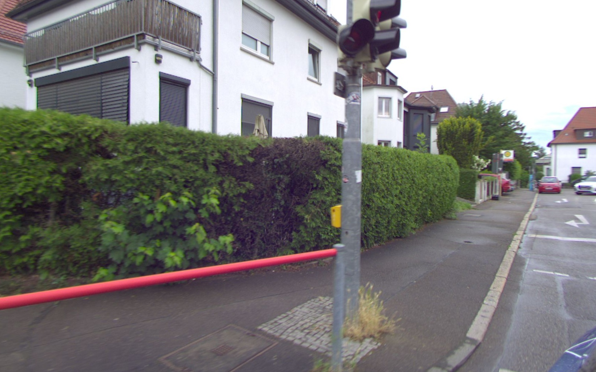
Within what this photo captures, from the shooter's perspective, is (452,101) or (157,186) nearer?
(157,186)

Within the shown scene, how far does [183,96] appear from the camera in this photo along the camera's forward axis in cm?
915

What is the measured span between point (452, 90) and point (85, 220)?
50.6 meters

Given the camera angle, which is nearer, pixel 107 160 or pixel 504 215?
pixel 107 160

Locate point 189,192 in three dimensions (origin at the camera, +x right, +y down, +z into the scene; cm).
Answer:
(-132, 7, 445)

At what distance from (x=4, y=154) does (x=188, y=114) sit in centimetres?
550

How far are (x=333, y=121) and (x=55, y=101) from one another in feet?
35.6

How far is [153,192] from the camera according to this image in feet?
14.1

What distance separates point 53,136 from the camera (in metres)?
4.10

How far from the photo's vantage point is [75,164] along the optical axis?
421 cm

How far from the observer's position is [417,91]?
1990 inches

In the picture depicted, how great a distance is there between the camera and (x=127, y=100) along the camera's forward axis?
8.36 meters

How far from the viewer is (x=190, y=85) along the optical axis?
30.4ft

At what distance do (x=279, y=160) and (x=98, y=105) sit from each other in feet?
20.5

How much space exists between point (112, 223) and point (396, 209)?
5437mm

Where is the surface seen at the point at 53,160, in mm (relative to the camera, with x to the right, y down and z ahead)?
(-2878, -288, 4211)

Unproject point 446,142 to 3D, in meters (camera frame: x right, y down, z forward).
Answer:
(8.50, -2.44, 21.50)

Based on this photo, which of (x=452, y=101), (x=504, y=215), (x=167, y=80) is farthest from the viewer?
(x=452, y=101)

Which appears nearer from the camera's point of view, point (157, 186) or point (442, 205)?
point (157, 186)

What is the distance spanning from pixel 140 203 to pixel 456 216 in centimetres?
1083

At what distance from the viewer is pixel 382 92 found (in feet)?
86.9

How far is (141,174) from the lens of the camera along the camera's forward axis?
4.20 metres

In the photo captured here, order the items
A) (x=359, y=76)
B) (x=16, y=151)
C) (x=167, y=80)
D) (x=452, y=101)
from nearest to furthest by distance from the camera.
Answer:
(x=359, y=76), (x=16, y=151), (x=167, y=80), (x=452, y=101)
